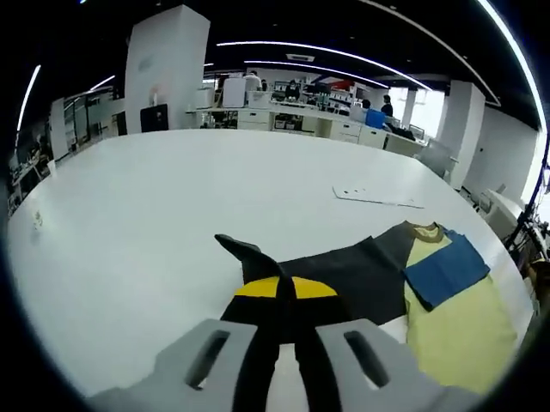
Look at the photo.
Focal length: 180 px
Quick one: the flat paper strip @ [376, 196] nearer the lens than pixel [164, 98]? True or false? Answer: true
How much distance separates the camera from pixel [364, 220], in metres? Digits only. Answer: 0.35
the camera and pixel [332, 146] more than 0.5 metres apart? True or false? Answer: true
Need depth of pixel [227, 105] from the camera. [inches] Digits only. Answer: 77
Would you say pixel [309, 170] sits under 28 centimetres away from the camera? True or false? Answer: false
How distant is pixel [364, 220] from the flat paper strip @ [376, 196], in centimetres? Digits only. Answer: 13
